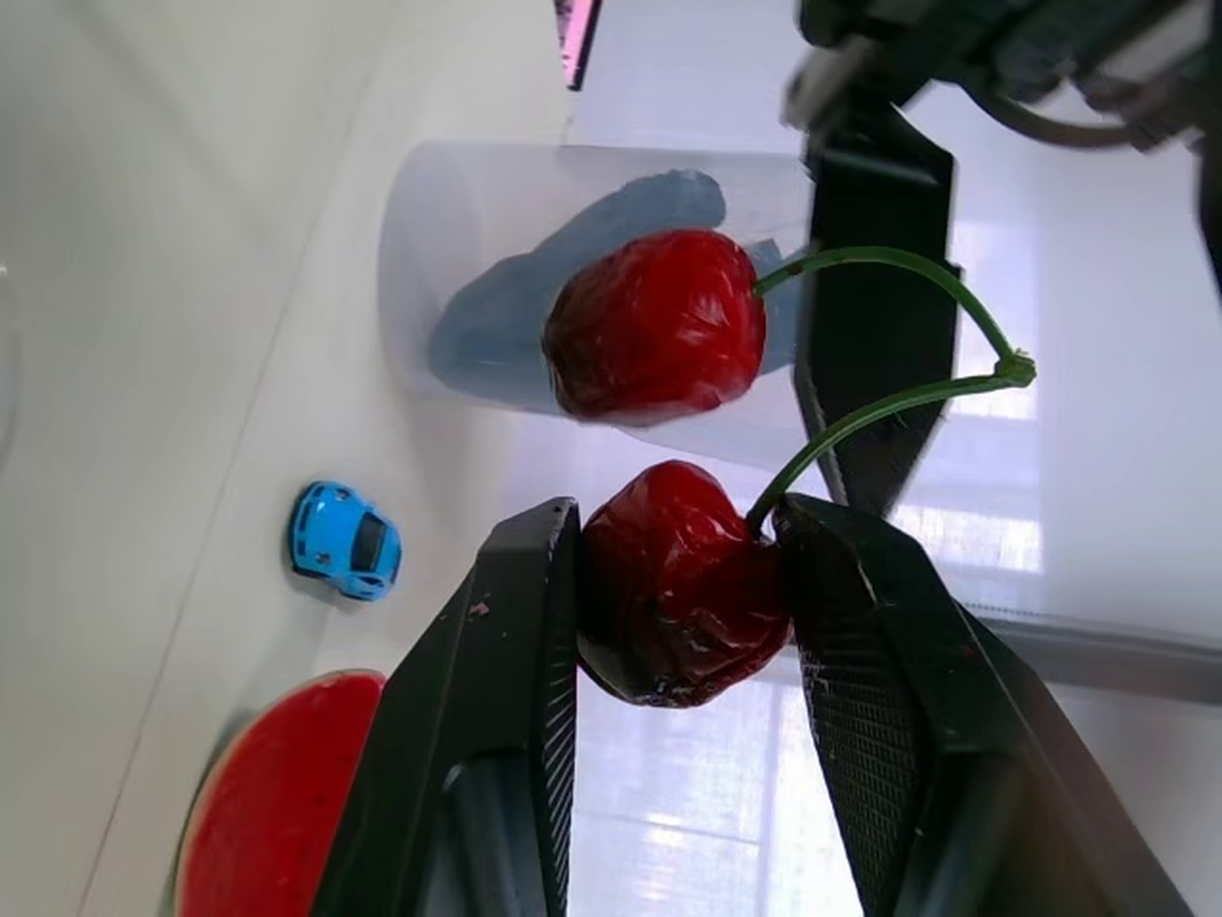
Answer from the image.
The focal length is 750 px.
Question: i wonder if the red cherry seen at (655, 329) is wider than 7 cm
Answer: no

